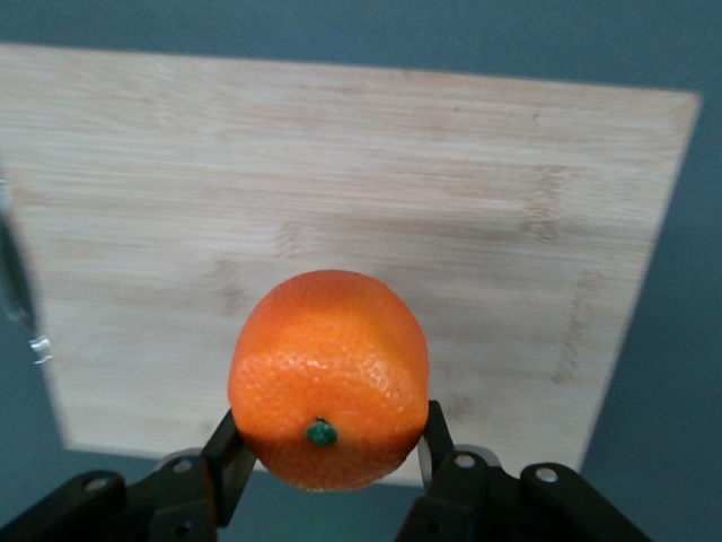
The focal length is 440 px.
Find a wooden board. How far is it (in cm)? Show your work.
Pixel: (340, 192)
Edge pixels: (21, 246), (638, 288)
Size in pixels = sqrt((638 - 21)^2 + (288 - 246)^2) = 618 px
True size: about 32.8 cm
Depth = focal length * true size / size in pixels = 440 * 32.8 / 618 = 23.4 cm
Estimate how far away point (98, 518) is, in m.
0.099
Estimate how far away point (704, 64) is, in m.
0.194
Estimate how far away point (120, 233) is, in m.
0.229
